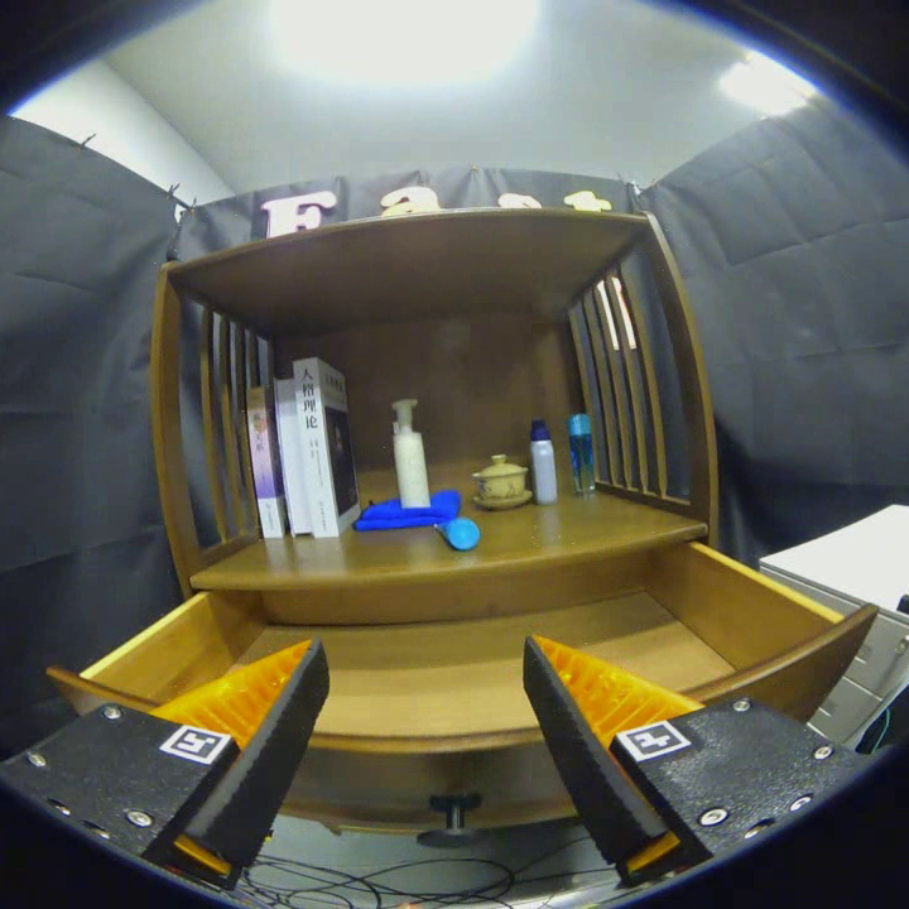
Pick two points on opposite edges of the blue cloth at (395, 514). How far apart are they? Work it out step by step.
Real span ~ 14.7 cm
Endpoints: (357, 521), (460, 503)
Span in pixels = sqrt((460 - 357)**2 + (521 - 503)**2) = 105 px
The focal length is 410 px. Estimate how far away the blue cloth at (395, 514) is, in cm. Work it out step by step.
Distance = focal length * real span / span in pixels = 410 * 14.7 / 105 = 57.4 cm
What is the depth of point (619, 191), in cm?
113.9
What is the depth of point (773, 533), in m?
0.851
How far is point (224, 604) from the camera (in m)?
0.377
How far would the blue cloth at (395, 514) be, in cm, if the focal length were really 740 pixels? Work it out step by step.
Distance = focal length * real span / span in pixels = 740 * 14.7 / 105 = 103.6 cm
